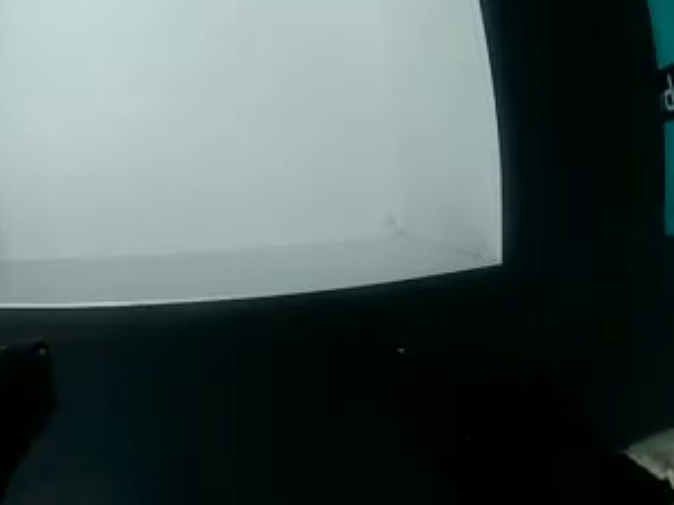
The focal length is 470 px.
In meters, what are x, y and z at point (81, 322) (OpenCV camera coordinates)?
(-0.191, 0.060, 0.321)

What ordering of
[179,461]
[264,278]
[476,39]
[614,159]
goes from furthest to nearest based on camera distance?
[614,159]
[179,461]
[264,278]
[476,39]

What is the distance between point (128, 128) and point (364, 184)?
18.2 centimetres

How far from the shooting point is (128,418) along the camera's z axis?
13.46 inches

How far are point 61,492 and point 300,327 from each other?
10.64 inches

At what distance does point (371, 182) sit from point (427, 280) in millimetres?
94

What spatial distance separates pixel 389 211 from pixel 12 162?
0.294 metres

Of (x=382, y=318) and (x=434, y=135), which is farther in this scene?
(x=382, y=318)

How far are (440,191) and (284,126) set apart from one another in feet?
0.408

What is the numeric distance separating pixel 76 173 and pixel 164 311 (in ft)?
0.404

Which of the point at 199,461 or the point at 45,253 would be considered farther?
the point at 199,461

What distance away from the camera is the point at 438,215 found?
0.300 m

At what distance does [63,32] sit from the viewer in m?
0.280

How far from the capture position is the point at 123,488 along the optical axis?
351mm

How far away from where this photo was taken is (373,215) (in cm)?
36.3

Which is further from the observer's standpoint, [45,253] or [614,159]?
[614,159]

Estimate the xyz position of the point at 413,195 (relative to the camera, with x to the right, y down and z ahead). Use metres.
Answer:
(0.057, -0.040, 0.339)

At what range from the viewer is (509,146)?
0.386m

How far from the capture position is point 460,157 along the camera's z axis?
262 mm

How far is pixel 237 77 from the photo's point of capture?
12.60 inches

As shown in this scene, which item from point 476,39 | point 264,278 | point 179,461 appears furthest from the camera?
point 179,461

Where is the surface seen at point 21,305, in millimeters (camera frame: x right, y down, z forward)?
(-147, 30, 187)

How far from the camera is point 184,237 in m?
0.329
